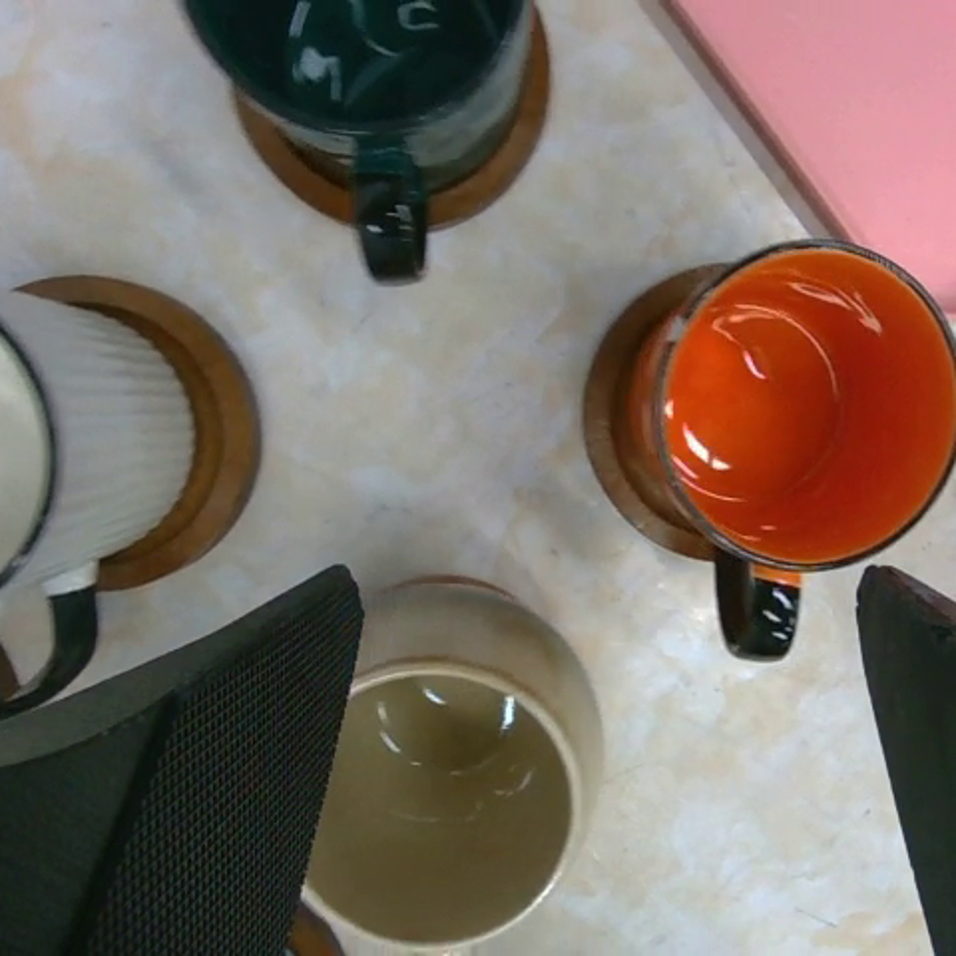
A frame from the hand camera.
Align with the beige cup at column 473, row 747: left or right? Confirmed: left.
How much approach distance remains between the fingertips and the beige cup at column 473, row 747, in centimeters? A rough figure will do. Estimated 5 cm.
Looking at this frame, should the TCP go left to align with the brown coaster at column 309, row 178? yes
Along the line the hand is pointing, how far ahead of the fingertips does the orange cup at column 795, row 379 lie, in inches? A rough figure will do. That'd be 6 in.
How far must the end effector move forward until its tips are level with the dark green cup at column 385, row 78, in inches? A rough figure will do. That'd be 8 in.
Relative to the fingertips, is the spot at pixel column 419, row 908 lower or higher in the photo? In the photo, the spot at pixel column 419, row 908 appears lower than the fingertips.
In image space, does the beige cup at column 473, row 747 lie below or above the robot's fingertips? In the picture, the beige cup at column 473, row 747 is below the robot's fingertips.
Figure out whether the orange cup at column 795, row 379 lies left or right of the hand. I'm going with right.
